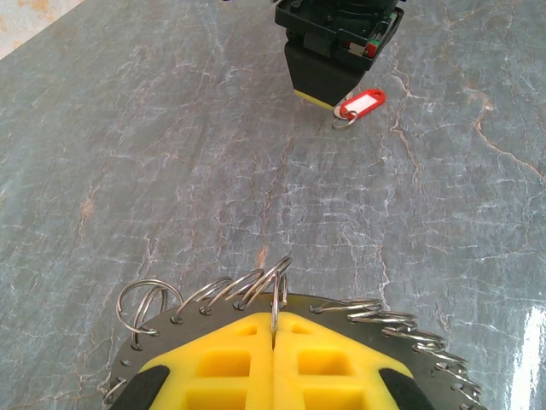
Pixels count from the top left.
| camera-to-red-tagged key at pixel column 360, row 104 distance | 308 mm |
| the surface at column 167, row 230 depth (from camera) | 268 mm |
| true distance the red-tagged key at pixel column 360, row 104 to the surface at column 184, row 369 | 292 mm |
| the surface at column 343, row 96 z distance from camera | 249 mm |
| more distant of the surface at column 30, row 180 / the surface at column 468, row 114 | The surface at column 30, row 180 |
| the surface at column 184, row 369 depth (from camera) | 64 mm |
